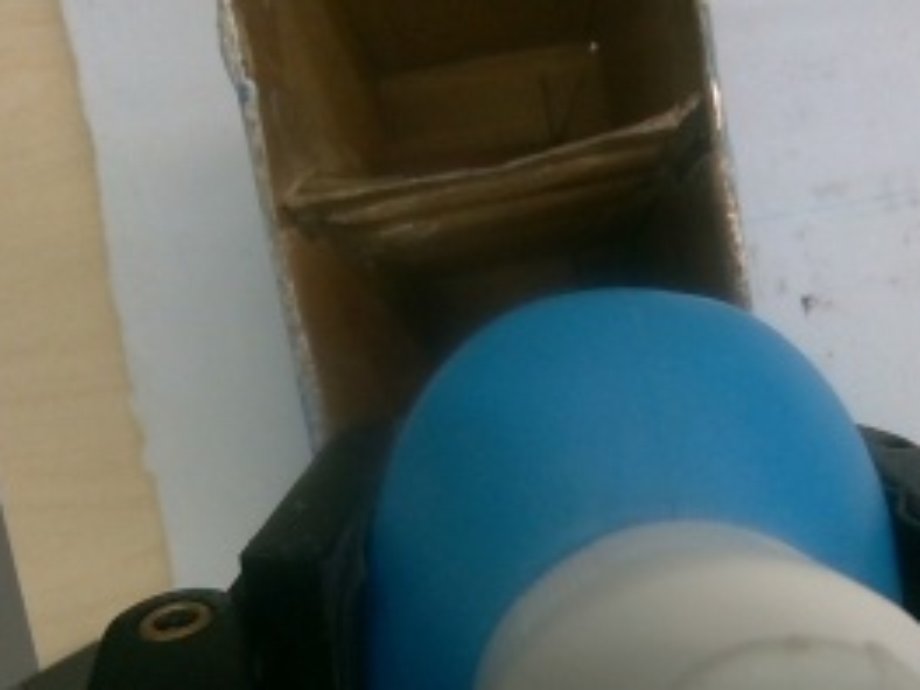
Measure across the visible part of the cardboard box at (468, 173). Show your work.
Physical size ~ 10.4 cm
Opposite edges: (271, 219), (718, 117)
Apparent size = sqrt((718 - 271)**2 + (219 - 117)**2) = 458 px
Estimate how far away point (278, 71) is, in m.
0.189
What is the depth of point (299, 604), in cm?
7.7
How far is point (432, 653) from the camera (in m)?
0.078
